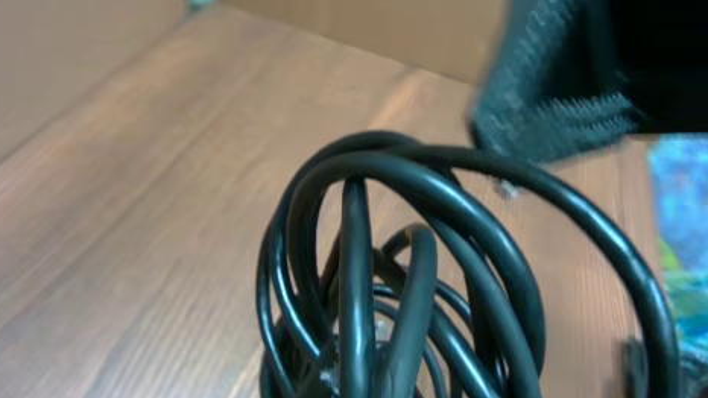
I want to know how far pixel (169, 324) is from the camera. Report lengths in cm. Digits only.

48.7

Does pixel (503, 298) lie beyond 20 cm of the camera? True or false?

False.

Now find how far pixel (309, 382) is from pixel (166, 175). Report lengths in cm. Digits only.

58.0

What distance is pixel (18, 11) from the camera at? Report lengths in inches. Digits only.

21.3

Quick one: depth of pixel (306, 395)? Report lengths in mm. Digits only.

70

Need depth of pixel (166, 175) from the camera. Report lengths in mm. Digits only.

608

